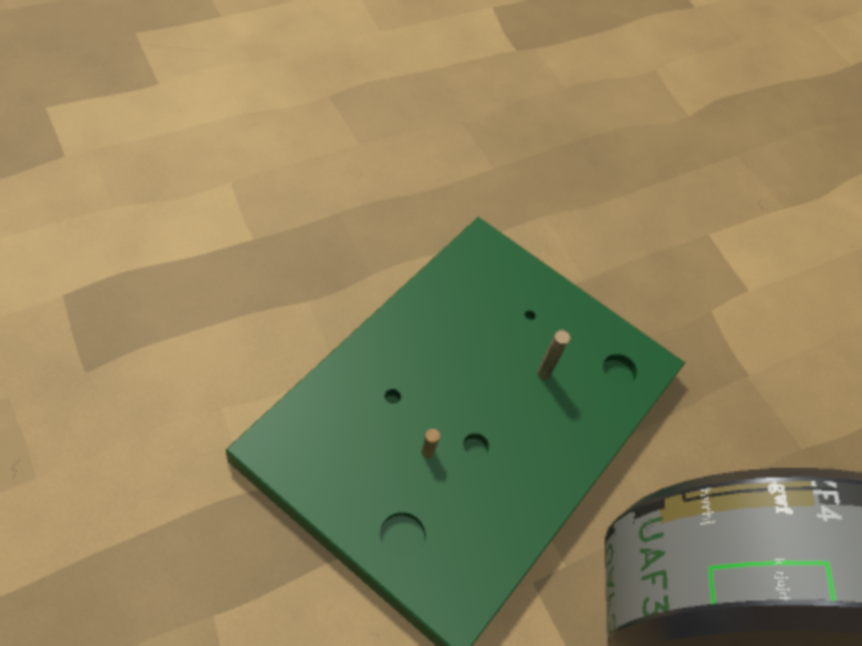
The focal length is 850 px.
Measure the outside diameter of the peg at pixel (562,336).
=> 0.2 inches
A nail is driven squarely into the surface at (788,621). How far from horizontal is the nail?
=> 36 degrees
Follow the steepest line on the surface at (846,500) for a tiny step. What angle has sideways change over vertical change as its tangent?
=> 80 degrees
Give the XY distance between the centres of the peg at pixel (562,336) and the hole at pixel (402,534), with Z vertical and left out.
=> 2.8 inches
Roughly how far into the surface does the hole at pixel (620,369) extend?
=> 0.2 inches
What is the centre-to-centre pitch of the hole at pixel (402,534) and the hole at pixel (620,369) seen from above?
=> 3.6 inches
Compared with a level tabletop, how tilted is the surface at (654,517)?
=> 64 degrees
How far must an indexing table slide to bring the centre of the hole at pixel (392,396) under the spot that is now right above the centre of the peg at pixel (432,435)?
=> 0.8 inches
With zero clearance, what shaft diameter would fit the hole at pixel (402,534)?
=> 0.5 inches
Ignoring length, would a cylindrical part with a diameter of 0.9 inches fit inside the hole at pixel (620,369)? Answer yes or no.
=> no
